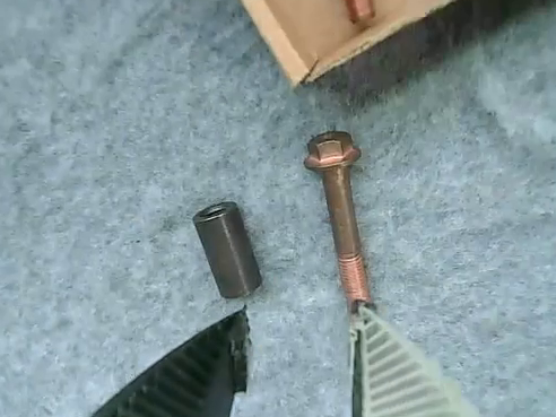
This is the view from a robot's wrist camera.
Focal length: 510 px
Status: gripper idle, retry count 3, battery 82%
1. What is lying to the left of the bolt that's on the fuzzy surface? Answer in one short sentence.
A dark, hollow cylinder is lying to the left of the bolt.
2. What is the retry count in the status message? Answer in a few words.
3 retries
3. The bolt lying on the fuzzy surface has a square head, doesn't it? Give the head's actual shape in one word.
Hexagonal
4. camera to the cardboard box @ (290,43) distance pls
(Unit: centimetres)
14.1 centimetres
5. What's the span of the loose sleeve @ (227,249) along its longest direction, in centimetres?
3.7 centimetres
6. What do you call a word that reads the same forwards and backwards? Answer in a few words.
A palindrome
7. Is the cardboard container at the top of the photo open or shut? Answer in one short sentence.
The cardboard container is open.
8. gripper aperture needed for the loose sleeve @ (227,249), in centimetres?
1.7 centimetres
